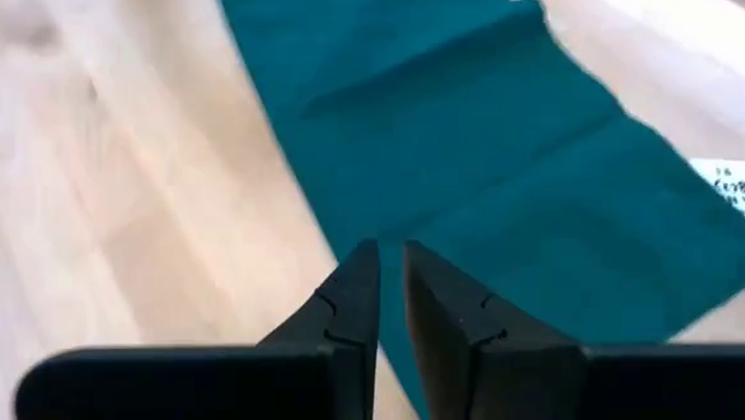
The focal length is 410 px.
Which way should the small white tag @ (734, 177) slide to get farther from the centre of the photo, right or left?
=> right
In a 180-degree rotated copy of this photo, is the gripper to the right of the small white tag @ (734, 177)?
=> yes
